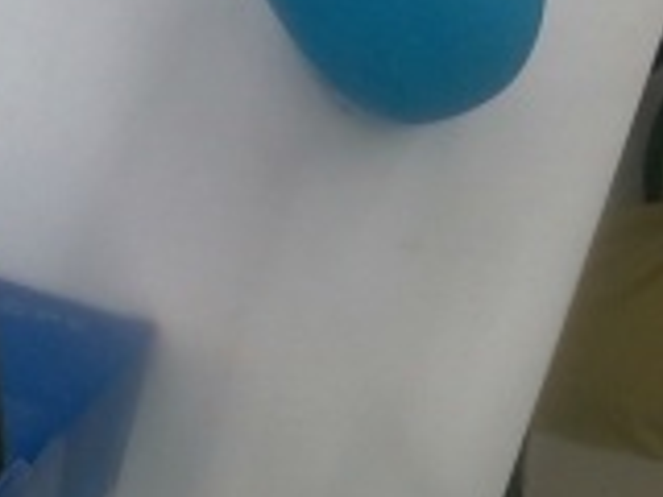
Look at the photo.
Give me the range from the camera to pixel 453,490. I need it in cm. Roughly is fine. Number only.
34
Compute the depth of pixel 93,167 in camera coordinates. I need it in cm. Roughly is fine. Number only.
32
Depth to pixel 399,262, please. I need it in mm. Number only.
326
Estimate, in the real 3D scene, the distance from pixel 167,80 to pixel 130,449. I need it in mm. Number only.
138
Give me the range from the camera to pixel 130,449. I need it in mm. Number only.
337
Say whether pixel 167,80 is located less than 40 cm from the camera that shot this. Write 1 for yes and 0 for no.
1
